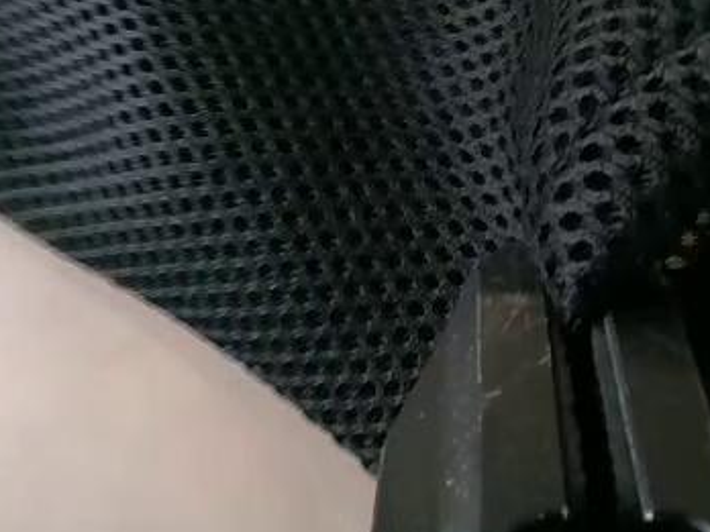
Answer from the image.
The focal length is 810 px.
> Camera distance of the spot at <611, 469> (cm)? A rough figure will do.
6 centimetres
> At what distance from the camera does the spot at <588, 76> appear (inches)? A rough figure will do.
3 inches
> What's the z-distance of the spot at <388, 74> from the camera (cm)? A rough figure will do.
13 centimetres
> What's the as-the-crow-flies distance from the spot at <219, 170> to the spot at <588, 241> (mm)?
76 millimetres
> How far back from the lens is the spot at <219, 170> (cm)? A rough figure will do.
13 centimetres
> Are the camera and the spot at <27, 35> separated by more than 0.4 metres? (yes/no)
No
